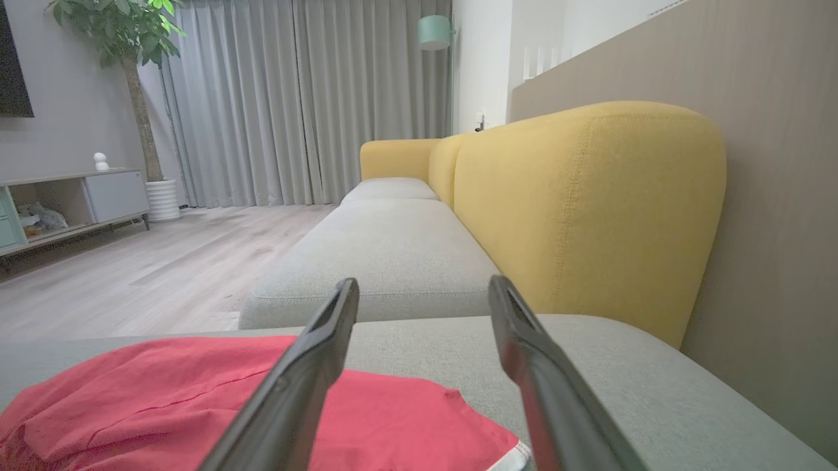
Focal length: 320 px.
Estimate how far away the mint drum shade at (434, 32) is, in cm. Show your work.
Actual span ≈ 28.6 cm
Opposite edges: (418, 32), (451, 32)
Span in pixels = 451 - 418 = 33 px
Distance = focal length · actual span / span in pixels = 320 · 28.6 / 33 = 277.3 cm
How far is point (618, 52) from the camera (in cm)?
84.4
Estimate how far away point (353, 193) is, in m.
1.979
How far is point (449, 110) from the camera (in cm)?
344.3
